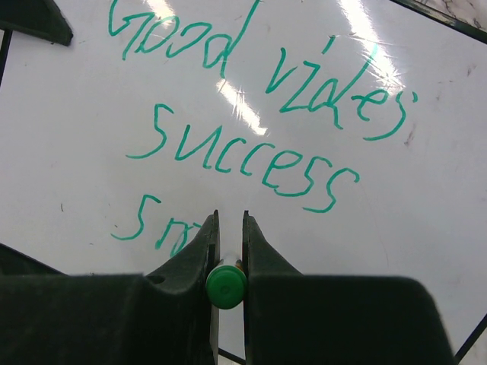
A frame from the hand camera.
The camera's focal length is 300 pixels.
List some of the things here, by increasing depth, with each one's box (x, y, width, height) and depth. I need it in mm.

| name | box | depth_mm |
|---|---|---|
| black plastic part | [243, 212, 213, 153] | 34 |
| black plastic part | [0, 243, 62, 34] | 307 |

